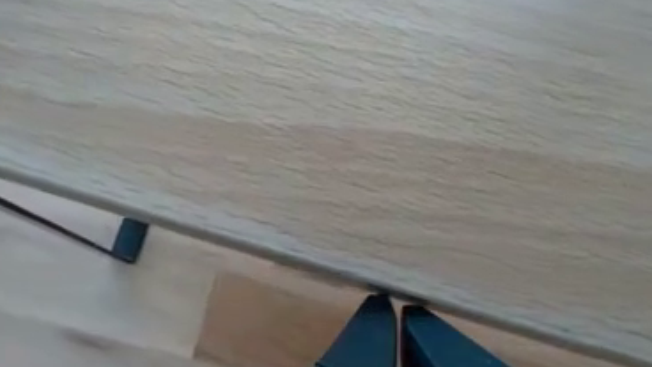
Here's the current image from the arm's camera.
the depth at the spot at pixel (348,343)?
about 8.3 cm

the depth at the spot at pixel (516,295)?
about 9.6 cm

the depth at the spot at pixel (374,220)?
about 9.9 cm

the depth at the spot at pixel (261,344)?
about 23.5 cm

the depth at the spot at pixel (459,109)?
about 10.7 cm

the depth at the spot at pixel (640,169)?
about 10.4 cm

